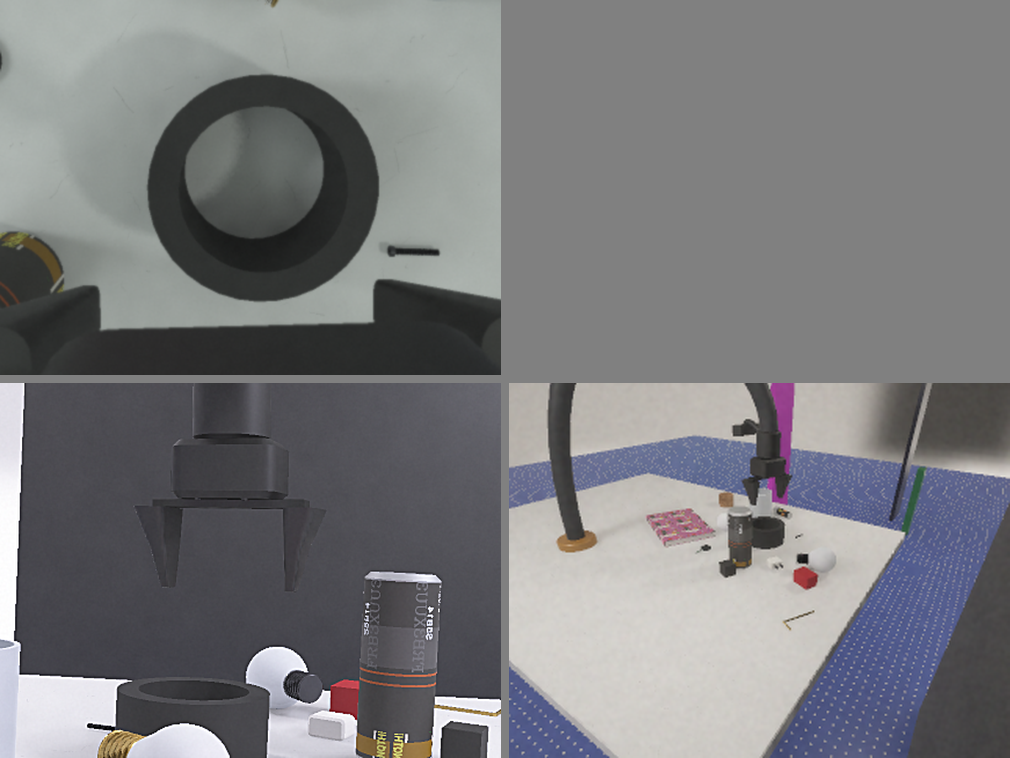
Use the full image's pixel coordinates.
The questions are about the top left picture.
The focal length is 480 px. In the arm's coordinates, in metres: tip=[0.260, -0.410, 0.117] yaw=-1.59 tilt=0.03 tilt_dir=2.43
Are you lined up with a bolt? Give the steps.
Bolt: at (411, 251)
Where the gripper would land: (227, 206)
Error right in the image ~ 0.102 m
Error up in the image ~ -0.025 m
Image right, in the arm's axes = (cos(yaw), sin(yaw)) = (cos(-1.59), sin(-1.59)) = (-0.019, -1.000)
Image up, in the arm's axes = (-sin(yaw), cos(yaw)) = (1.000, -0.019)
Move = error right * image right + error up * image up = 0.102 * (-0.019, -1.000) + (-0.025) * (1.000, -0.019) = (-0.027, -0.102) m
Goal = tip + move = (0.260, -0.410) + (-0.027, -0.102) = (0.233, -0.512) m
Distance to move = sqrt((-0.027)**2 + (-0.102)**2) = 0.106 m
Lined up (within 0.02 m)? 0.106 >= 0.02, so no
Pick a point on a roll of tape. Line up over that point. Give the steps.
Roll of tape: at (291, 248)
Where the gripper would land: (227, 206)
Error right in the image ~ 0.031 m
Error up in the image ~ -0.014 m
Image right, in the arm's axes = (cos(yaw), sin(yaw)) = (cos(-1.59), sin(-1.59)) = (-0.019, -1.000)
Image up, in the arm's axes = (-sin(yaw), cos(yaw)) = (1.000, -0.019)
Move = error right * image right + error up * image up = 0.031 * (-0.019, -1.000) + (-0.014) * (1.000, -0.019) = (-0.015, -0.031) m
Goal = tip + move = (0.260, -0.410) + (-0.015, -0.031) = (0.245, -0.441) m
Distance to move = sqrt((-0.015)**2 + (-0.031)**2) = 0.034 m
Lined up already (within 0.02 m)? 0.034 >= 0.02, so no
